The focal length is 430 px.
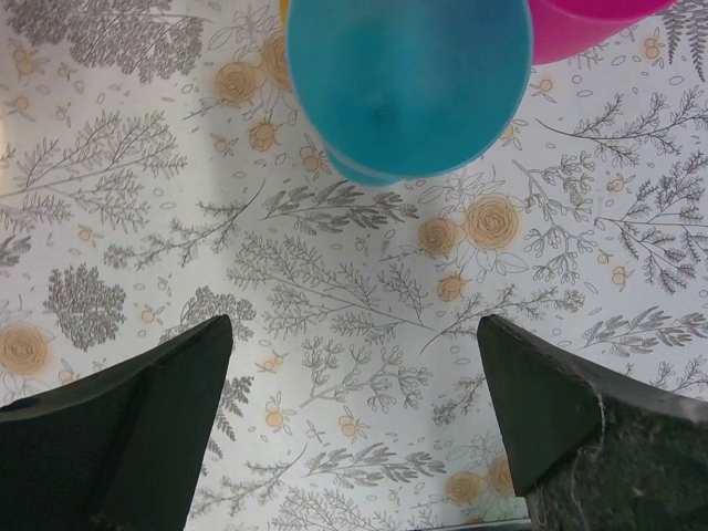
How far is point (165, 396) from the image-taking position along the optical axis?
99mm

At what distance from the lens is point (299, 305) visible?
32.0 cm

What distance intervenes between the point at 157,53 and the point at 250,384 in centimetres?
24.3

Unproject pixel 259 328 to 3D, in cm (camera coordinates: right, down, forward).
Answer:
(-7.3, 4.3, 32.1)

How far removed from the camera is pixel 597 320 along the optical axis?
32.9 cm

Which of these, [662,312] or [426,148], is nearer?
[426,148]

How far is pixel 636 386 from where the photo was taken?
88mm

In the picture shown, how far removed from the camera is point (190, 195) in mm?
306

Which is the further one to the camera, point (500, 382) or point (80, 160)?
point (80, 160)

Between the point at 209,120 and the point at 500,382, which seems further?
the point at 209,120

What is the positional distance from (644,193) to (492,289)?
0.13 m

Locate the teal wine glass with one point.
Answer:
[410,83]

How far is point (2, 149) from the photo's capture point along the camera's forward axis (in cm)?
29.7

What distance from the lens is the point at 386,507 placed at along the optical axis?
0.34 metres

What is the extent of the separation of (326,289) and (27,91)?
24.6 cm

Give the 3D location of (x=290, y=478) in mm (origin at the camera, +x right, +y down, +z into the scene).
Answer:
(-53, 164, 339)

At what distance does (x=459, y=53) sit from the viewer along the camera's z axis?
147mm

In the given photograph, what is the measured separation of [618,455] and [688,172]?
333 mm
